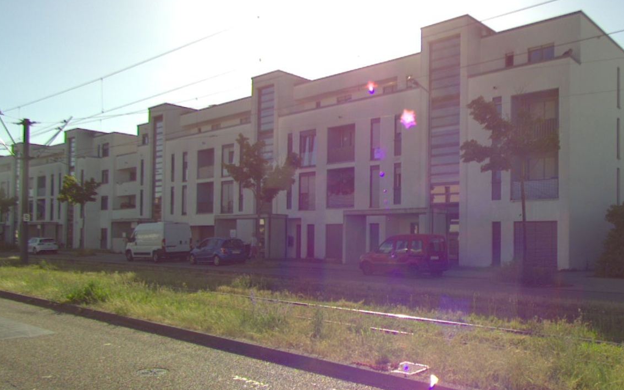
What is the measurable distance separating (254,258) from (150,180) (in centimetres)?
2313

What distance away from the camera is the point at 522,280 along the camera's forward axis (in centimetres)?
1786

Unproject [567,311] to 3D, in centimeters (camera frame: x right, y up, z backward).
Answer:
(542, -239, -1098)

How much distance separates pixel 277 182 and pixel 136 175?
3301cm

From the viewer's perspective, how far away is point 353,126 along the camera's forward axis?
34.7m

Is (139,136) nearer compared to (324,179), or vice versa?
(324,179)

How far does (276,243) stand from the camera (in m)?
35.6

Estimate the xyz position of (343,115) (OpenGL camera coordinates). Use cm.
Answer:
(209, 489, -3534)

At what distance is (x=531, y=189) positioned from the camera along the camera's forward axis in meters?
25.6

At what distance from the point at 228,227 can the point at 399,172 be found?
1414 centimetres

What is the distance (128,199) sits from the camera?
6260 cm

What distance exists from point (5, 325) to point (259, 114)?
111 feet

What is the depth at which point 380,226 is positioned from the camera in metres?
32.4

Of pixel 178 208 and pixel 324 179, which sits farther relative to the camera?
pixel 178 208

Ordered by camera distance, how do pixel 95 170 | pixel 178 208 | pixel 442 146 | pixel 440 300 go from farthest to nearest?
1. pixel 95 170
2. pixel 178 208
3. pixel 442 146
4. pixel 440 300

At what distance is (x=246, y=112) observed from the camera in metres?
45.3

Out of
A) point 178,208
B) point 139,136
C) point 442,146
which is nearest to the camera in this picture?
point 442,146

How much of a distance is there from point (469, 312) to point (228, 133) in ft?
117

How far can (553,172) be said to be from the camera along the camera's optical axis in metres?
26.2

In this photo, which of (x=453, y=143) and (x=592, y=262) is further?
(x=453, y=143)

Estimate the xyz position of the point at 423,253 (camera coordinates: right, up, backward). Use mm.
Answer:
(4352, -2218, -20838)

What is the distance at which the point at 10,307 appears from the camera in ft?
39.1

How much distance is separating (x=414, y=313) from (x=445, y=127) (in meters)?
20.6
